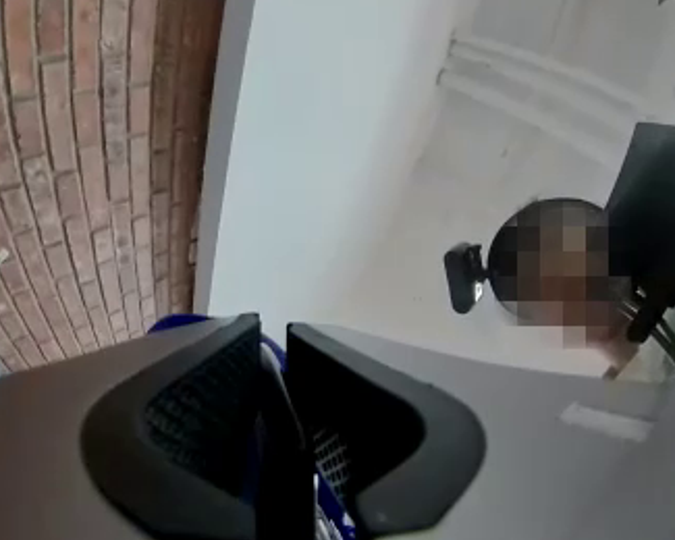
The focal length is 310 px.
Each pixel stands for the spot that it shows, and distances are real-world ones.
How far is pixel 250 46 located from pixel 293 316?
61.92 inches

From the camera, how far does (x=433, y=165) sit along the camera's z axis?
6.383ft

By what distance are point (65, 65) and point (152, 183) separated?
0.373 m

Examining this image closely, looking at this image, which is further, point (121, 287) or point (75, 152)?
point (121, 287)

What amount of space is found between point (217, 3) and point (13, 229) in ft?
2.230

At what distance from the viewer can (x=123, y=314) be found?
935mm

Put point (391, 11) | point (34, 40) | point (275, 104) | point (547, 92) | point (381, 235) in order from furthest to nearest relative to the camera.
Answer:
point (381, 235), point (547, 92), point (391, 11), point (275, 104), point (34, 40)

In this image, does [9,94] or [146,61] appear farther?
[146,61]

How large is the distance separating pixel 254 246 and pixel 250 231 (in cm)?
8.9

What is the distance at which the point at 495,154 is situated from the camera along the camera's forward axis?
1.712m

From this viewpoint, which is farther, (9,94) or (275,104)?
(275,104)

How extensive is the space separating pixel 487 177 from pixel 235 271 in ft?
5.128

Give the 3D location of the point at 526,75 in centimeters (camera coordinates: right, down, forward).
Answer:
(99.9, -88.1, 130.3)

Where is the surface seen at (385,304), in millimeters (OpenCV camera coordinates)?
(389, 283, 2694)

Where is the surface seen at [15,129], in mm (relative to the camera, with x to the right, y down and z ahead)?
(-567, -207, 338)

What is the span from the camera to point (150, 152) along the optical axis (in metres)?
0.616

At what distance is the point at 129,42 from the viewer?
0.398 metres

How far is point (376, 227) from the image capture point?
83.01 inches

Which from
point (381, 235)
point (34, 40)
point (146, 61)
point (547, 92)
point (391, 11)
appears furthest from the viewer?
point (381, 235)

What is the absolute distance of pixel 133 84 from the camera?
46.6cm

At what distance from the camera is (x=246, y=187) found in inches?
30.69

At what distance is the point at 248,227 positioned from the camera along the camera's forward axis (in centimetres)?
91.2

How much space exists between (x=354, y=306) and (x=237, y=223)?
2.038 metres
